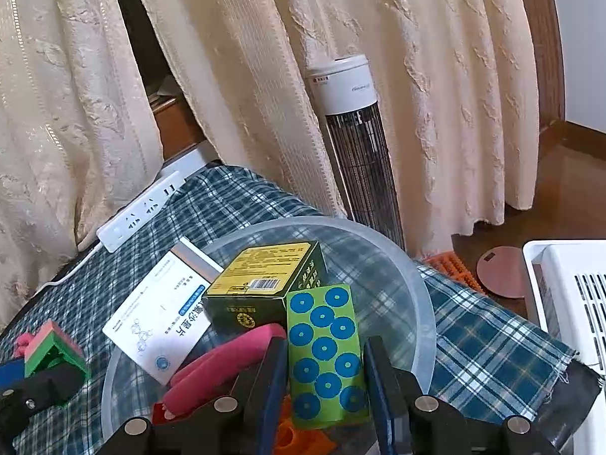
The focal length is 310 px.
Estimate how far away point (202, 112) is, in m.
0.497
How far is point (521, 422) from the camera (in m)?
0.065
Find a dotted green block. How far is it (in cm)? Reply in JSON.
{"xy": [325, 368], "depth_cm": 11.4}
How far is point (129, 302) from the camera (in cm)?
19.2
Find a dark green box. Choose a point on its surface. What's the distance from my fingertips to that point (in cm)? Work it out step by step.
Where the fingertips would meet: pixel (331, 351), depth ~ 12.9 cm
Dark green box: pixel (247, 296), depth ~ 18.0 cm
Forward = object depth - fingertip depth = 18.0 - 12.9 = 5.1 cm
Right of the fingertips ~ -5.0 cm
Down from the fingertips ~ -1.9 cm
Total distance = sqrt(forward**2 + right**2 + down**2) = sqrt(5.1**2 + (-5.0)**2 + (-1.9)**2) = 7.4 cm
